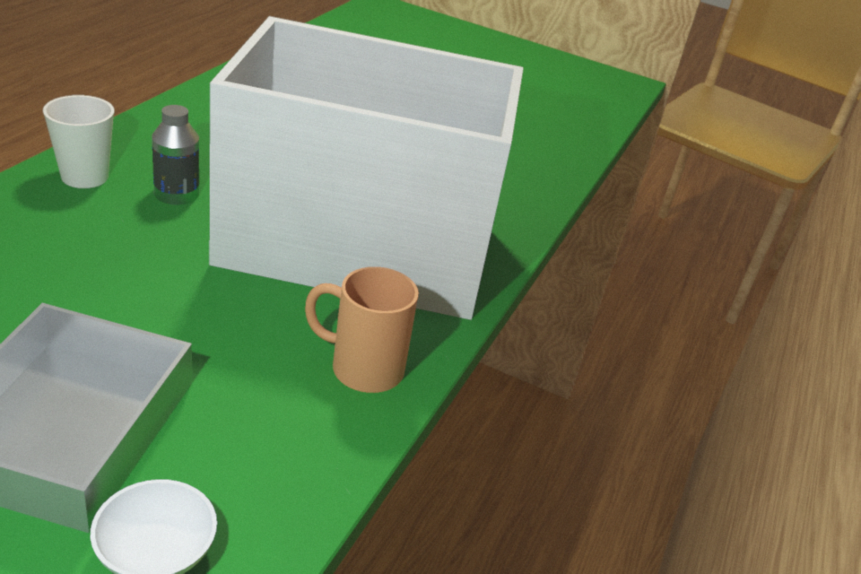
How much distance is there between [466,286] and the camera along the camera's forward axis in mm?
971

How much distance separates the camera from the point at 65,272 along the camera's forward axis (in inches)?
37.68

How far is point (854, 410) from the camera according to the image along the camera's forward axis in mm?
696

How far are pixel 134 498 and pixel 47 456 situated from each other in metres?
0.098

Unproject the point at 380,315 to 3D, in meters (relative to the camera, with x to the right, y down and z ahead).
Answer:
(-0.046, 0.026, 0.821)

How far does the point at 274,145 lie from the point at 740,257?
2.180 meters

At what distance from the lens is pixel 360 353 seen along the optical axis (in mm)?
851

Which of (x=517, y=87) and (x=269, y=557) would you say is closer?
(x=269, y=557)

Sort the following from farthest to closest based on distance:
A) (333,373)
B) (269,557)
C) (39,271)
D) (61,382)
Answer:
(39,271) → (333,373) → (61,382) → (269,557)

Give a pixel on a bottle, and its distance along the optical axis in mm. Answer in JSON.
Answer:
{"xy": [176, 158], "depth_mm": 1055}

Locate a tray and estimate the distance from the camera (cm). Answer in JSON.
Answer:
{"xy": [81, 410], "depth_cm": 80.0}

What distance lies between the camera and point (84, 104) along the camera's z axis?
109.2cm

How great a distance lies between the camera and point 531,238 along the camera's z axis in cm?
115.3

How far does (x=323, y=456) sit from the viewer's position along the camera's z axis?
803 millimetres

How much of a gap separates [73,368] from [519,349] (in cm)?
139.0

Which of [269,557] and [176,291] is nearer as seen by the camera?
[269,557]

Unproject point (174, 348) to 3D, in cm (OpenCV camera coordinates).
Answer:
(-23.6, 5.7, 82.6)

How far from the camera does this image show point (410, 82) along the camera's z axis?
1049mm

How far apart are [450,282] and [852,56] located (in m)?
1.894
